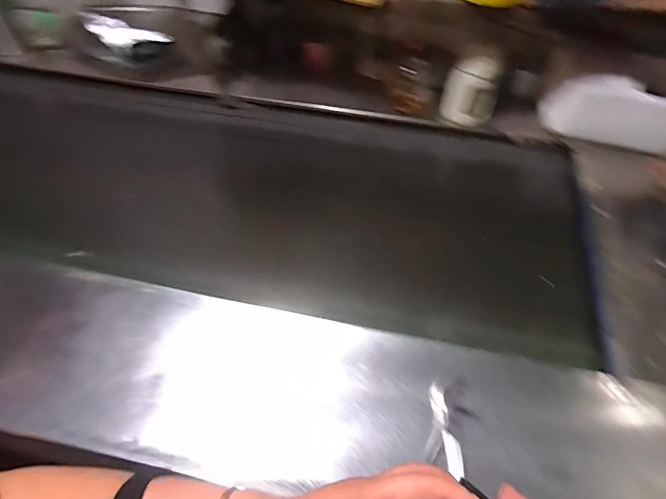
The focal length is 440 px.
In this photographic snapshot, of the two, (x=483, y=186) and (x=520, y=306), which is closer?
(x=520, y=306)

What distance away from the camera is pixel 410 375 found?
57.3 cm

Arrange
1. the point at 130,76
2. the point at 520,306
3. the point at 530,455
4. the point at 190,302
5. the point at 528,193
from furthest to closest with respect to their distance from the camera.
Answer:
the point at 130,76, the point at 528,193, the point at 520,306, the point at 190,302, the point at 530,455

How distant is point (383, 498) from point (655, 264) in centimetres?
62.9

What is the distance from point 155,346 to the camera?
1.955ft

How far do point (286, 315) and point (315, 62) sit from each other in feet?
2.140

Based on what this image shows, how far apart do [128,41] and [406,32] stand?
63.8cm

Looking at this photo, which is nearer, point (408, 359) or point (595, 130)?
point (408, 359)

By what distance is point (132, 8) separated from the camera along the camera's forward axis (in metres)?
1.053

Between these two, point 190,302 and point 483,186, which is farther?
point 483,186

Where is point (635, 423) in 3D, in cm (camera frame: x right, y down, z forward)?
(35.8, 20.6, 52.3)

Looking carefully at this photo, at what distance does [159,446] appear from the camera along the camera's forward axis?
1.757ft

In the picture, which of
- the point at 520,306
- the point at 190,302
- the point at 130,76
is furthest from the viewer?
the point at 130,76

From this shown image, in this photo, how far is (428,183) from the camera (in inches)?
32.11

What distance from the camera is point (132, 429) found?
0.542 m

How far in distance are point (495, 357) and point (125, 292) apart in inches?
20.46

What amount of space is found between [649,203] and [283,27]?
31.10 inches

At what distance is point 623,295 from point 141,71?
1.030 metres

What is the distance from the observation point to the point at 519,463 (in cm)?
50.9

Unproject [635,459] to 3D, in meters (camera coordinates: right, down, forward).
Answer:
(0.348, 0.242, 0.510)

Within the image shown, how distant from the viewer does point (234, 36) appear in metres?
0.917

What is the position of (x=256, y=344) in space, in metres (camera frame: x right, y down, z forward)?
(-0.104, 0.129, 0.600)

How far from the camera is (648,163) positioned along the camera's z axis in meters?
0.845
